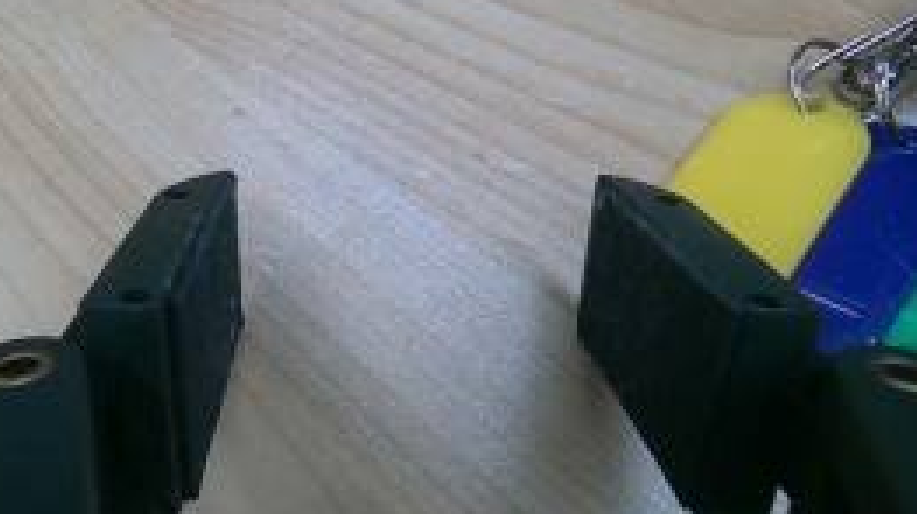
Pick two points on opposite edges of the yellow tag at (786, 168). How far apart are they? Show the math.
Physical size ≈ 2.2 cm
Endpoints: (718, 117), (835, 205)
Apparent size = √((835 - 718)² + (205 - 117)²) = 146 px
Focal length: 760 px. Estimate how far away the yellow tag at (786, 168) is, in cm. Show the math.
Distance = focal length · physical size / apparent size = 760 · 2.2 / 146 = 11.5 cm
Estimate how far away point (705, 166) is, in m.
0.117
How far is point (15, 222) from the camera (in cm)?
11.7
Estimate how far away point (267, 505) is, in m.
0.096
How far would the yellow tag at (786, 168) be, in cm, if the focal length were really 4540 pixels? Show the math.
Distance = focal length · physical size / apparent size = 4540 · 2.2 / 146 = 68.4 cm
